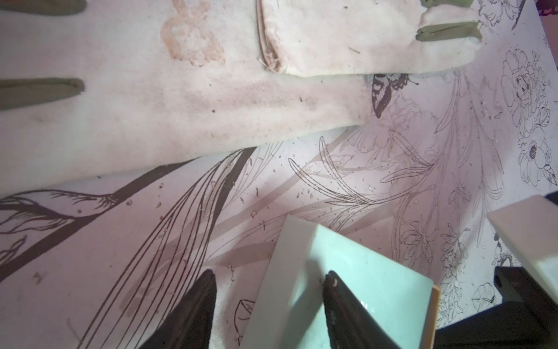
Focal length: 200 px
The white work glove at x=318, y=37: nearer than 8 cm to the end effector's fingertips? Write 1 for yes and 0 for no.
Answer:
0
